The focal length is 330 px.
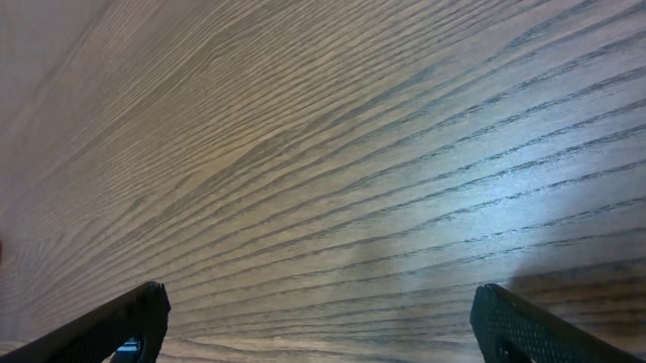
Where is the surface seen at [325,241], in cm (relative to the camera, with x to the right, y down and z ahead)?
(0.3, 3.3, 17.7)

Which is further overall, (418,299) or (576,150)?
(418,299)

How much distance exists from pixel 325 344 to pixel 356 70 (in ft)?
0.481

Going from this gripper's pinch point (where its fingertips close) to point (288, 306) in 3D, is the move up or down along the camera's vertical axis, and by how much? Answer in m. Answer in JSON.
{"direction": "down", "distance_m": 0.037}

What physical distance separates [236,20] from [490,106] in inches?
7.53

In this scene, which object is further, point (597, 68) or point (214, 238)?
point (214, 238)

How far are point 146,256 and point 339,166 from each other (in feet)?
0.662

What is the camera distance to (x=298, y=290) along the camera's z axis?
7.24 inches

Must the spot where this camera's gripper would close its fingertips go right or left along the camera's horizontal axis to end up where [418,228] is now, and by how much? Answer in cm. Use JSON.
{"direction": "right", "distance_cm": 4.5}

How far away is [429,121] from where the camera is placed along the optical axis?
151 millimetres

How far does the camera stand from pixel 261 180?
0.209m

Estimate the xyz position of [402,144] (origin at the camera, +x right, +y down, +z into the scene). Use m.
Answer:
(0.040, -0.017, 0.158)

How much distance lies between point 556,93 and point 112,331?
0.160m

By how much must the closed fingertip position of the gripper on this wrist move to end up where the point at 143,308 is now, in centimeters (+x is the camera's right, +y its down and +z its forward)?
(-4.5, -0.2, -1.2)

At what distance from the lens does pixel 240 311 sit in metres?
0.208

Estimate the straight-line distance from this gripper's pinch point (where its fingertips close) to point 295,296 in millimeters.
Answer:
96

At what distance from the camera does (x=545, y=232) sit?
0.400ft

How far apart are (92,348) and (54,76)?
1.879 ft

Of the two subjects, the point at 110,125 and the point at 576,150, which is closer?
the point at 576,150

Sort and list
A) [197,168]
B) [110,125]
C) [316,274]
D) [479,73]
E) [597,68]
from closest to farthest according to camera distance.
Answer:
[597,68], [479,73], [316,274], [197,168], [110,125]

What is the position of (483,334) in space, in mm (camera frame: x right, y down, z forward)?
(45, 42, 89)

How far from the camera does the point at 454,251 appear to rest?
0.457 feet

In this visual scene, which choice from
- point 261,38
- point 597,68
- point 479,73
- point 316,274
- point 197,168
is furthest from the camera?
point 197,168

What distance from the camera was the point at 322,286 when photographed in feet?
0.575

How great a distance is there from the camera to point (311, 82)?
0.195m

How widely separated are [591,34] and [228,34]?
219mm

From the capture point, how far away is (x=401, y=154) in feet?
0.518
